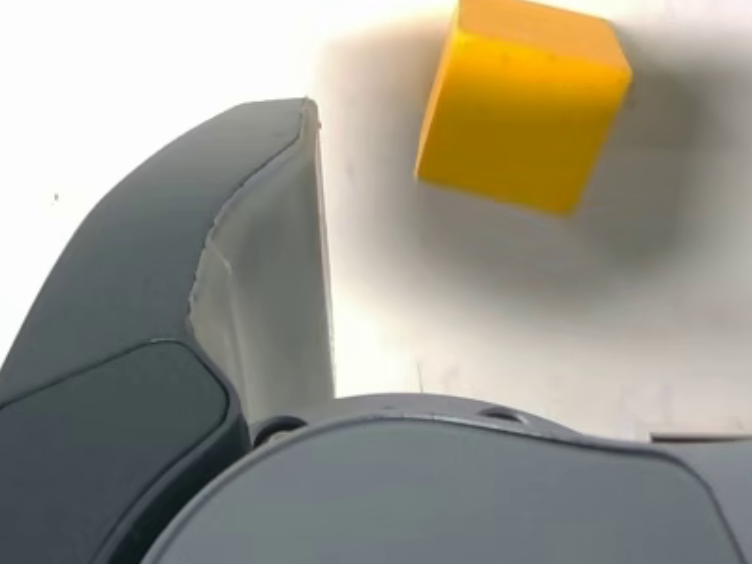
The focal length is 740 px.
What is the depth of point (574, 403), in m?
0.261
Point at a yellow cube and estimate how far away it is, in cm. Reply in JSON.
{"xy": [532, 78], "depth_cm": 16.3}
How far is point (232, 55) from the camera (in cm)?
22.1
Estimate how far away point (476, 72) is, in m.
0.164
